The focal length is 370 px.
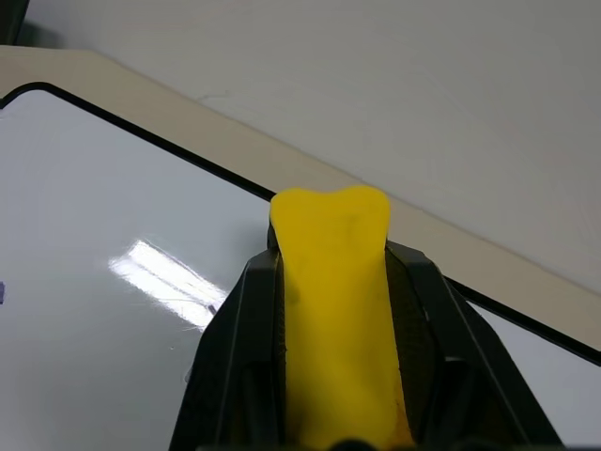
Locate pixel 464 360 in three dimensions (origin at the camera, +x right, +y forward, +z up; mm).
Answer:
(28, 61, -22)

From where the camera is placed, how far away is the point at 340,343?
0.280 ft

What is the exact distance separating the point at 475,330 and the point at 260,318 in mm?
39

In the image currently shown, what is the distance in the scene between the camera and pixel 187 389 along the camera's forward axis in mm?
61

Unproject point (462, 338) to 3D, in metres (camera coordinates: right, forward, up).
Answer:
(0.029, 0.064, -0.020)

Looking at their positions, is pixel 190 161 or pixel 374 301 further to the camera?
pixel 190 161

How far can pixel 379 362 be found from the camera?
3.26 inches

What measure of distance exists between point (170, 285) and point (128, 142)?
0.064 m

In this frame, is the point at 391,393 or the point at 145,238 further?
the point at 145,238

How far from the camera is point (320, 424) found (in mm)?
78

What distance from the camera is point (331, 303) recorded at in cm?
9.0

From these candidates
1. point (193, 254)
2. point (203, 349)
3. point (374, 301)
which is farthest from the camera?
point (193, 254)

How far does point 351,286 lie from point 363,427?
0.102 feet

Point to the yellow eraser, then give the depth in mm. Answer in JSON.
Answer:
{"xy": [335, 311], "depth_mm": 89}

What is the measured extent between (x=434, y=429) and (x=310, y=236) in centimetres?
5.2

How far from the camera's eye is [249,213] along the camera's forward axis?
5.60 inches

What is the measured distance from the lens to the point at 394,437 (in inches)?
2.98

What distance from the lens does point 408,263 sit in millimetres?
84
